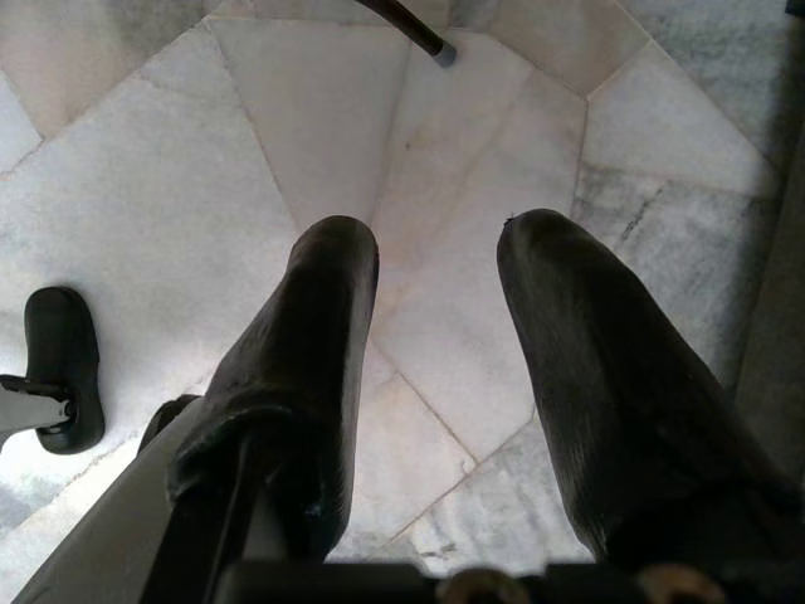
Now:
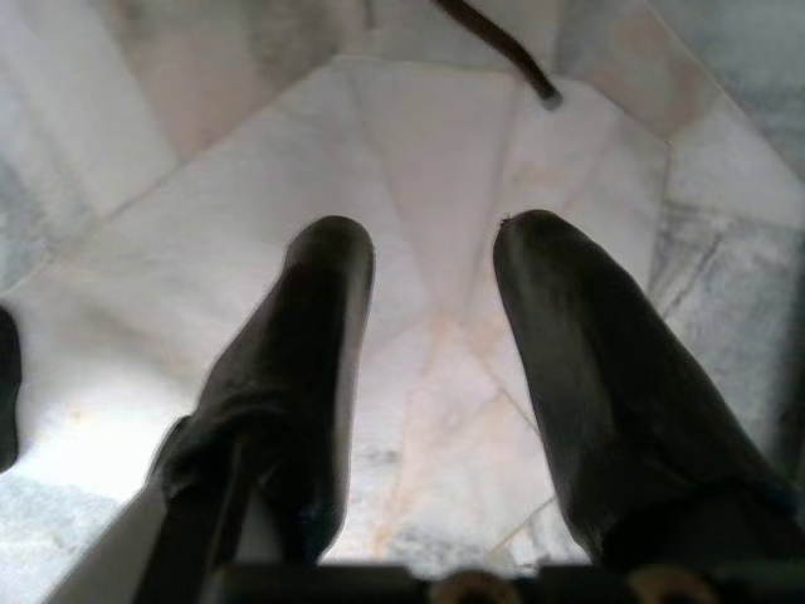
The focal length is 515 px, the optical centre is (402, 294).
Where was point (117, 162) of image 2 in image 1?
out of view
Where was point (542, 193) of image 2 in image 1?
[439, 159]
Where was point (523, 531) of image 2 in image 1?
[425, 519]
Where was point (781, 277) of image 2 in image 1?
[721, 246]
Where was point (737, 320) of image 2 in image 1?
[667, 293]
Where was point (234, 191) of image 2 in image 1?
[100, 166]
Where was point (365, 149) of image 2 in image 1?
[239, 117]
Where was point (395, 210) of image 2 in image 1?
[273, 182]
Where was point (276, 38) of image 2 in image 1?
[139, 2]
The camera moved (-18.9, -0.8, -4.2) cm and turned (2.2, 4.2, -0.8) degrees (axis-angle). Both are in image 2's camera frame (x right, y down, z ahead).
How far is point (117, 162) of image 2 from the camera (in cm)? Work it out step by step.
Match in image 1: out of view, so can't triangulate
Estimated depth ≈ 58.8 cm
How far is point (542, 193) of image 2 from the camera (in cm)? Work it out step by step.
Match in image 1: (439, 159)
Lens distortion: small
Corrected for the turn = (439, 159) rotated by (-2.2, -4.2, 0.8) degrees = (403, 181)
Parallax in x = 403 - 542 = -139 px
Pixels from centre = 403 - 402 = 1 px
Depth = (focal length * move right - pixels from centre * move ahead) / parallax = (515 * (-18.9) - 1 * (-4.2)) / (-139) = (-9733.5 - (-4.2)) / (-139) = -9729.3 / (-139) = 70.0 cm
